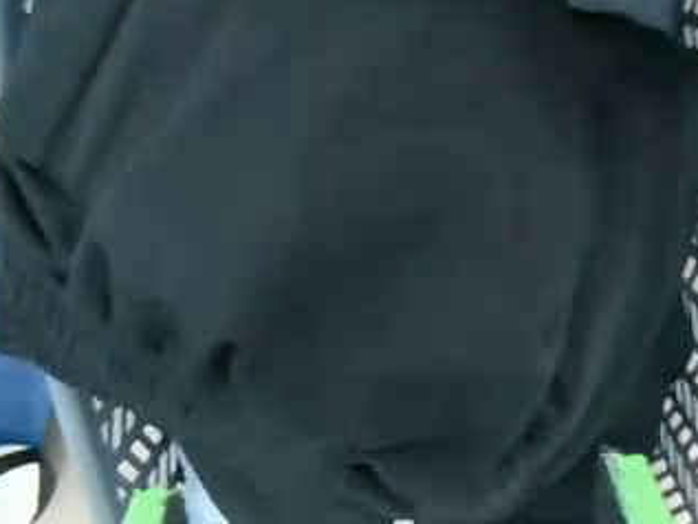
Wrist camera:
Operator: Camera distance of the spot at pixel <20, 505>? Tell me briefly.
Robot: 14.5 inches.
Operator: What is the depth value of the spot at pixel <205, 108>? Answer in a sentence.
Robot: The camera is 5.8 inches from the spot at pixel <205, 108>.
Operator: What distance separates the spot at pixel <241, 401> from the camera? Answer in a sentence.
Robot: The depth is 6.8 inches.
Operator: How much is the distance from the spot at pixel <205, 108> to the spot at pixel <20, 505>? Tell me briefly.
Robot: ~11.9 inches
Operator: In this image, which is closer: the spot at pixel <86, 331> or the spot at pixel <498, 86>? Answer in a sentence.
Robot: The nearer one is the spot at pixel <498, 86>.
Operator: In this photo, does the spot at pixel <238, 419> lie less than 3 inches from the point the shot was taken from?
Robot: Nope
Operator: At what distance from the camera does the spot at pixel <474, 214> appear? Answer in a sentence.
Robot: The depth is 5.8 inches.
